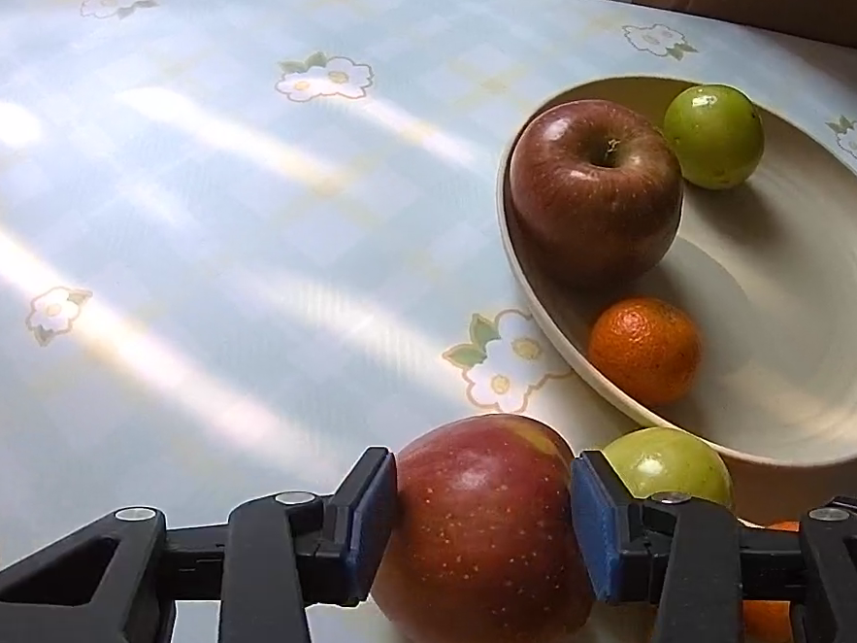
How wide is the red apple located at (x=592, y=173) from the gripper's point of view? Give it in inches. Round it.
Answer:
about 2 in
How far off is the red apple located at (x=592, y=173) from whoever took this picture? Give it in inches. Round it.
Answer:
about 9 in
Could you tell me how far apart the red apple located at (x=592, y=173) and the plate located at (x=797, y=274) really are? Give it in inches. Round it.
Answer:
about 5 in
